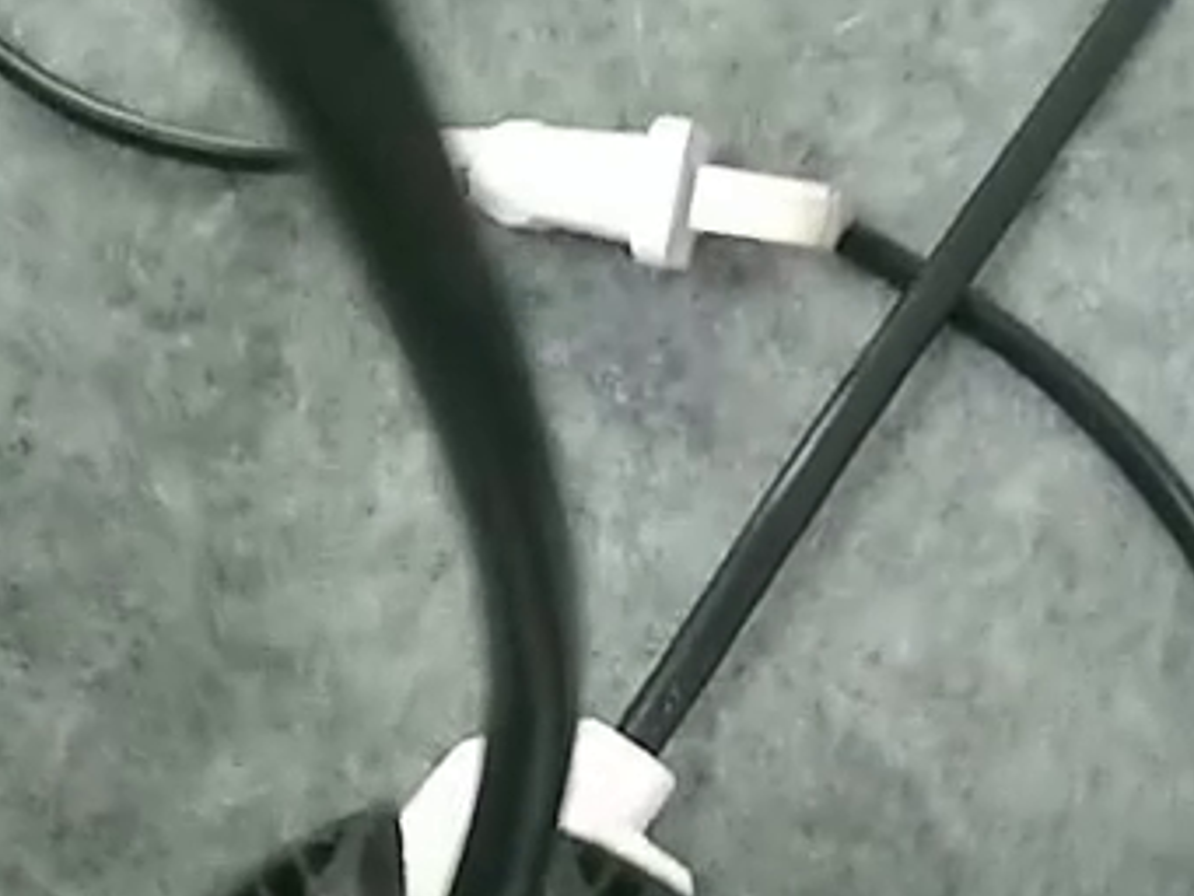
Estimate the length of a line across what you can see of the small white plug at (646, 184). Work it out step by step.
Physical size ≈ 1.3 cm
Endpoints: (645, 131), (648, 264)
Apparent size = sqrt((648 - 645)^2 + (264 - 131)^2) = 133 px
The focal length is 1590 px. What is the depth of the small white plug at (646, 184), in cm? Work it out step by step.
Distance from the camera = focal length * physical size / apparent size = 1590 * 1.3 / 133 = 15.5 cm
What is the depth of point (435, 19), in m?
0.175
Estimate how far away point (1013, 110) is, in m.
0.172
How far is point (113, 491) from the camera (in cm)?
17.2
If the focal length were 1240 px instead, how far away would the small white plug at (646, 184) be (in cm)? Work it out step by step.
Distance from the camera = focal length * physical size / apparent size = 1240 * 1.3 / 133 = 12.1 cm
